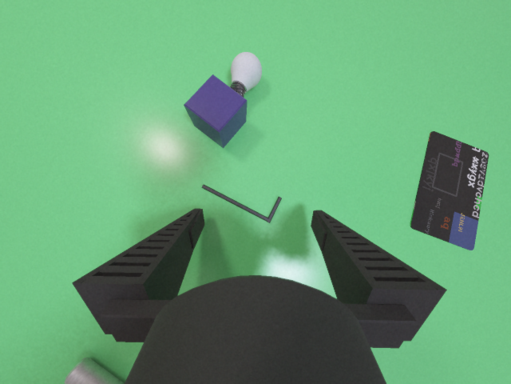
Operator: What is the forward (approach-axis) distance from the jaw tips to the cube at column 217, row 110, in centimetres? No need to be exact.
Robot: Still 2 cm.
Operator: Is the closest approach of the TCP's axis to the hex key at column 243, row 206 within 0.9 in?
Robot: yep
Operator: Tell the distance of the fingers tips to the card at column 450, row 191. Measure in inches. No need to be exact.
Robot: About 6 in from the card at column 450, row 191.
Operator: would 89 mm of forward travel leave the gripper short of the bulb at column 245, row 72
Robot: nope
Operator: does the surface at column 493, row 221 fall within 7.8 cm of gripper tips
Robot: nope
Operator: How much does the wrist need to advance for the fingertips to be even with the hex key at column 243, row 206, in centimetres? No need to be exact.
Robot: About 1 cm.
